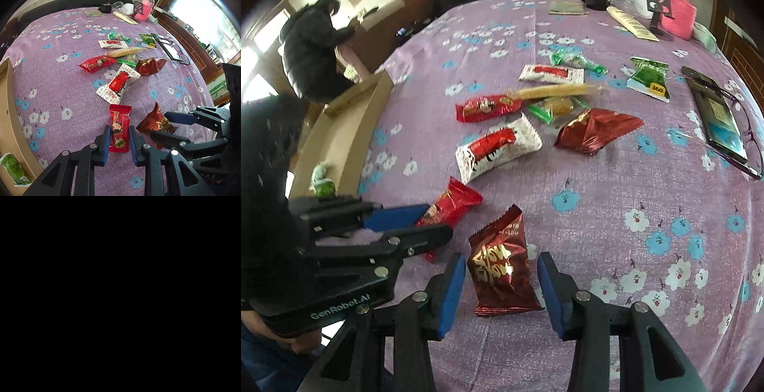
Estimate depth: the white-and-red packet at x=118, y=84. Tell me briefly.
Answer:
Roughly 13.9 cm from the viewpoint.
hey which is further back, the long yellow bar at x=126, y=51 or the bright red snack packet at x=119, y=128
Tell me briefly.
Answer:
The long yellow bar is more distant.
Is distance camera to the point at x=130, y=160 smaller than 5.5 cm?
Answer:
no
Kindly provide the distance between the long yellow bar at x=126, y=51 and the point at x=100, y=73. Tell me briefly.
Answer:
Close to 7.1 cm.
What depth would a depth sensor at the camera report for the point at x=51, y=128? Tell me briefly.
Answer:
I'd estimate 10.6 cm.
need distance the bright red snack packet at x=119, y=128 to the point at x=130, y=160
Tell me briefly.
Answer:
Best guess: 5.5 cm.
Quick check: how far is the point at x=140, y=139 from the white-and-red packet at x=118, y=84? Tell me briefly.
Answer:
The distance is about 8.5 cm.
